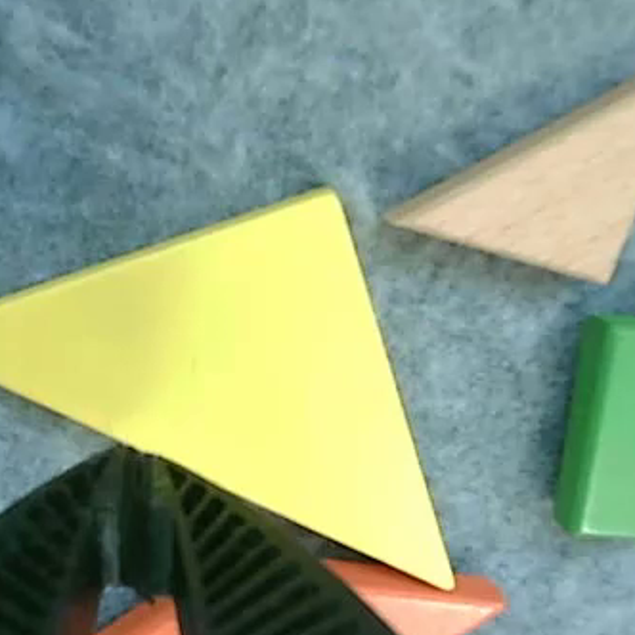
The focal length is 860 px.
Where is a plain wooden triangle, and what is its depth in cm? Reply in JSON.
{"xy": [559, 188], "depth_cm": 12.5}
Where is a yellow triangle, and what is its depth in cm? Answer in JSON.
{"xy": [224, 362], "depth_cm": 13.2}
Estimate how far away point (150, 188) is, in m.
0.134
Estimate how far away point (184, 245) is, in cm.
12.8
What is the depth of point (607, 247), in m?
0.128
